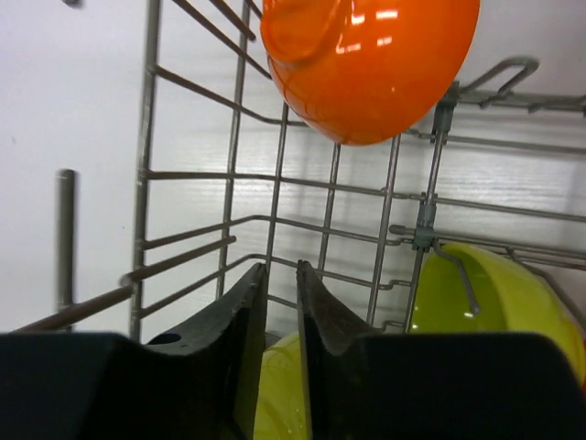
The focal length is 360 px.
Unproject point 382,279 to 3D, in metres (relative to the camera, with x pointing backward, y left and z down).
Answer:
(-0.274, -0.066, 0.043)

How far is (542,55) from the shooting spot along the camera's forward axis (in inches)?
9.04

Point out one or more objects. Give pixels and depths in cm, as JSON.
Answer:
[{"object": "orange bowl", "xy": [366, 65], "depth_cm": 15.6}]

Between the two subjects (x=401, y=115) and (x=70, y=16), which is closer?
(x=401, y=115)

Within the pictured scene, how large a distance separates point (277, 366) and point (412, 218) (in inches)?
5.54

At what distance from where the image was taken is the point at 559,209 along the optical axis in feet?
0.789

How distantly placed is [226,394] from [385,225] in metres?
0.173

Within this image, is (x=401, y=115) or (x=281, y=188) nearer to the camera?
(x=401, y=115)

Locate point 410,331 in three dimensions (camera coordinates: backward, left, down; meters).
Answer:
(-0.238, -0.077, 0.072)

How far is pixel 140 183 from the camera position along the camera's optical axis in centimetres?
13.6

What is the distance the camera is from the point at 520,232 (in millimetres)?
249

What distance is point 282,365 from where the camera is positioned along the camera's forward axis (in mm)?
210

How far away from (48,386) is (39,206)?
390mm

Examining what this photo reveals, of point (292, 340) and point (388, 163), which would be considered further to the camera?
point (388, 163)

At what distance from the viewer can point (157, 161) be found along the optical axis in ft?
1.023

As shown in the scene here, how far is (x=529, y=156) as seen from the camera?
0.795 ft

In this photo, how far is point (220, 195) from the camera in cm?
30.0

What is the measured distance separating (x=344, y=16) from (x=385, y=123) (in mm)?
52
